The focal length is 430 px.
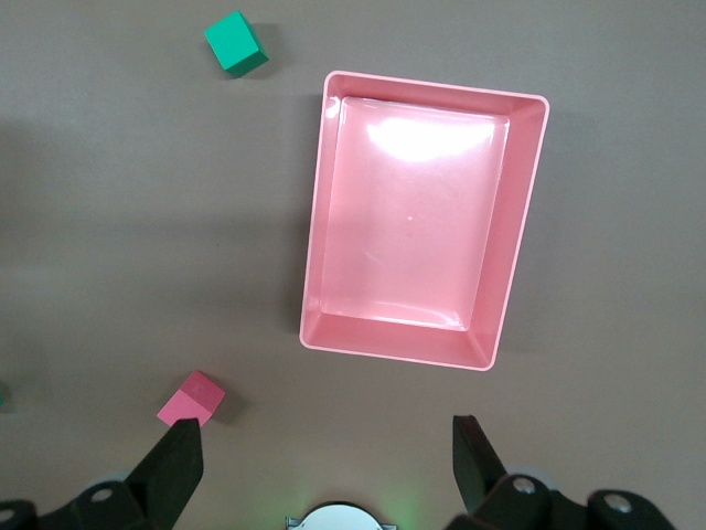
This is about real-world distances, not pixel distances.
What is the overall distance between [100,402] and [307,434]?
33.5cm

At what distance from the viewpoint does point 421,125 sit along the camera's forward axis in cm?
54.6

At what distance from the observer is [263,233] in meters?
0.596

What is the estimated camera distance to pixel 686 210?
1.827ft

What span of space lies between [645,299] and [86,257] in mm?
800

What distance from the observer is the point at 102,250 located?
61.4 cm

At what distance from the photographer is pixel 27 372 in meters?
0.672

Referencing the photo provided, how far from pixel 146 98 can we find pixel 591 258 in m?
0.635

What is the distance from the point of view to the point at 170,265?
24.20 inches

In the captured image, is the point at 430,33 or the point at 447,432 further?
the point at 447,432

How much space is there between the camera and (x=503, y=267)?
20.23 inches

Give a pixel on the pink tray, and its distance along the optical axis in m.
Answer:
[313,276], 0.541 m

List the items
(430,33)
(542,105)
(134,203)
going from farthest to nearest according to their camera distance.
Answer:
(134,203) → (430,33) → (542,105)

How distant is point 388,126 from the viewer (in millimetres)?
549

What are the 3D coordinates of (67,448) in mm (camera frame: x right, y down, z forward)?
(-479, 303, 704)

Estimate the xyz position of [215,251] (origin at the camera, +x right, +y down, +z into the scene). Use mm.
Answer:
(-198, -22, 606)

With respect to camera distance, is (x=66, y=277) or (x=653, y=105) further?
(x=66, y=277)

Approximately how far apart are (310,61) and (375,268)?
28.3cm
